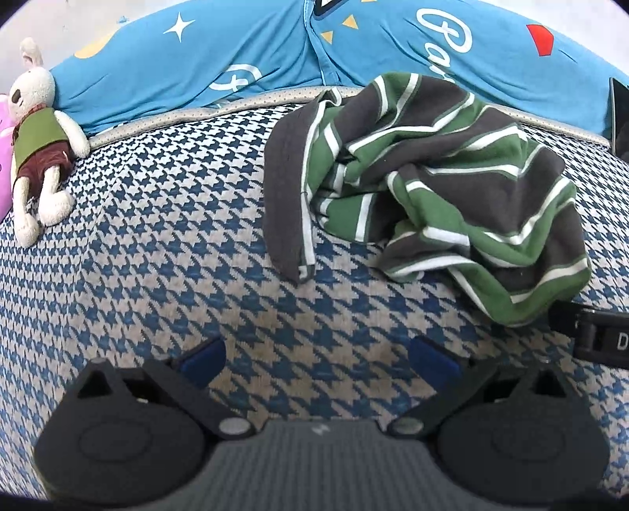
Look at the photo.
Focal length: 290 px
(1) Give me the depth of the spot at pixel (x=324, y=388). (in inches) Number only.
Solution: 6.4
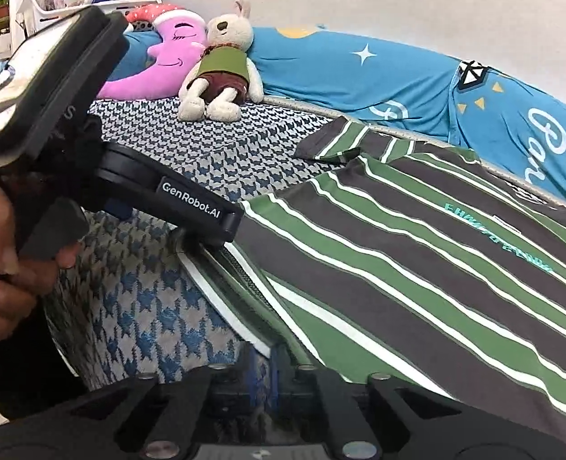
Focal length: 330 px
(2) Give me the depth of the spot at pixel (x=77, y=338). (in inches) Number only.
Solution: 8.4
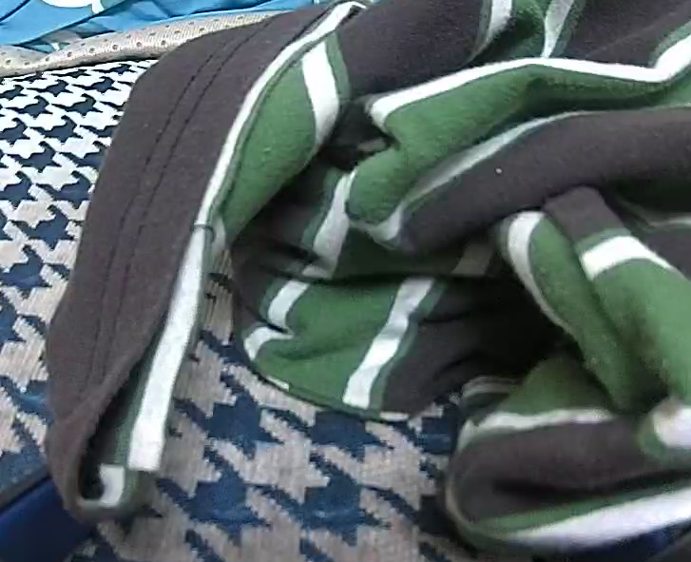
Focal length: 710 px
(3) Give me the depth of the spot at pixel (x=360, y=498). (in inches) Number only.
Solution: 5.7
